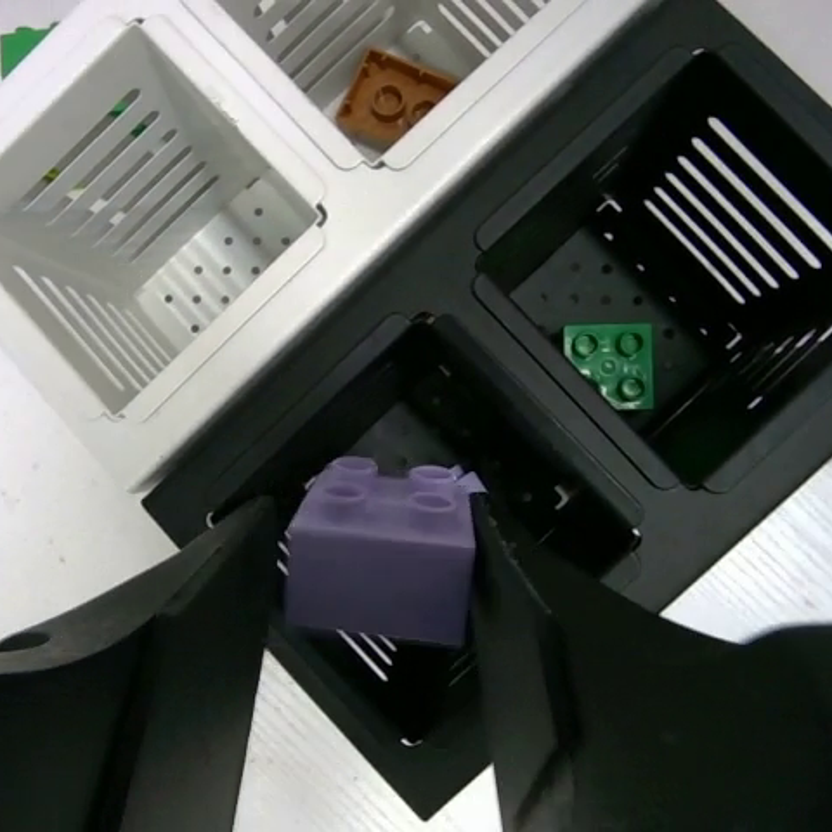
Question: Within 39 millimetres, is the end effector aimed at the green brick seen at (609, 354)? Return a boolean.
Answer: False

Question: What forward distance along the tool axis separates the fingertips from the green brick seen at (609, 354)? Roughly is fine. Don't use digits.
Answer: Ninety-six millimetres.

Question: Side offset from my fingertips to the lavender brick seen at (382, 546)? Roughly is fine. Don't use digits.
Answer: Three millimetres right.

